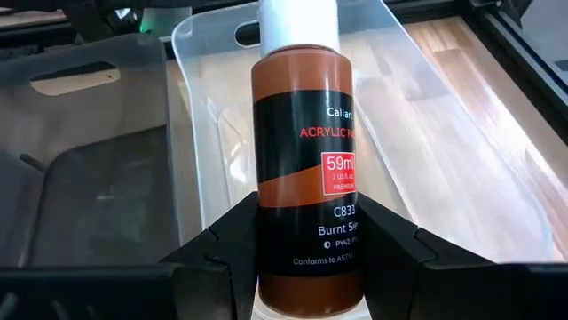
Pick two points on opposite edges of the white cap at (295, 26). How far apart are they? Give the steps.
True size: about 2.5 cm
Edge pixels: (260, 28), (337, 24)
Size in pixels = sqrt((337 - 260)^2 + (28 - 24)^2) = 77 px
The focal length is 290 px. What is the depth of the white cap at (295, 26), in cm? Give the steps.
Distance from the camera = focal length * true size / size in pixels = 290 * 2.5 / 77 = 9.4 cm
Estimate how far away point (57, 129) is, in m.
0.224
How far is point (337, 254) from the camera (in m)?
0.083
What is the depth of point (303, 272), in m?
0.082
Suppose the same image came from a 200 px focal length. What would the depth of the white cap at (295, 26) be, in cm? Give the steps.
Distance from the camera = focal length * true size / size in pixels = 200 * 2.5 / 77 = 6.5 cm
